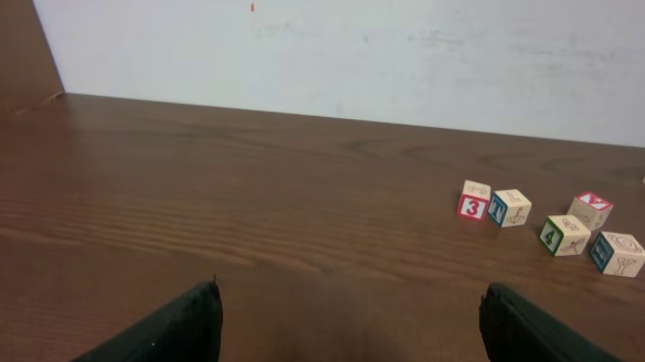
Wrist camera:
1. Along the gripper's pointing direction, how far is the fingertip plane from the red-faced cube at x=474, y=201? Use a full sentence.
The remaining forward travel before the fingers are even with the red-faced cube at x=474, y=201 is 26.7 cm.
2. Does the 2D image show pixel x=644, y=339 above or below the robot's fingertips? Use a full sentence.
In the 2D image, pixel x=644, y=339 is below the robot's fingertips.
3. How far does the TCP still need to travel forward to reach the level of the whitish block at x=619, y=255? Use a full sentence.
The along-axis distance from the fingertips to the whitish block at x=619, y=255 works out to 19.1 cm.
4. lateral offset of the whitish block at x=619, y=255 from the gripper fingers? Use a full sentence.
To line the gripper up with the whitish block at x=619, y=255, it needs to move 24.5 cm right.
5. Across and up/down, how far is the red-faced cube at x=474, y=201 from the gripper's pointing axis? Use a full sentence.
Aligning the claw with the red-faced cube at x=474, y=201 in the tool frame takes 13.2 cm right and 12.6 cm down.
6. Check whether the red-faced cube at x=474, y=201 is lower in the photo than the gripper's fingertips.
No.
